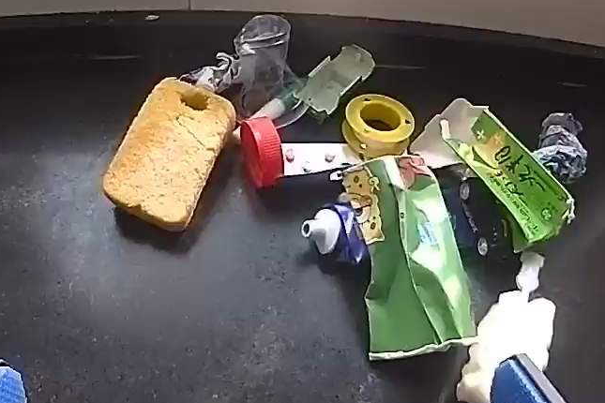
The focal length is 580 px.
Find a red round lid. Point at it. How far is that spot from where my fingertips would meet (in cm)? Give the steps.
Where the fingertips would meet: pixel (251, 349), depth ≈ 13.1 cm
Red round lid: pixel (257, 131), depth ≈ 39.9 cm
Forward = object depth - fingertip depth = 39.9 - 13.1 = 26.8 cm
Right of the fingertips ≈ 0.4 cm
Down from the fingertips ≈ -8.2 cm
Distance = √(forward² + right² + down²) = √(26.8² + 0.4² + (-8.2)²) = 28.0 cm
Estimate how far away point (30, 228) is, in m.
0.41
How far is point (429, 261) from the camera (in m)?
0.34
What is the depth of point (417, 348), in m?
0.34
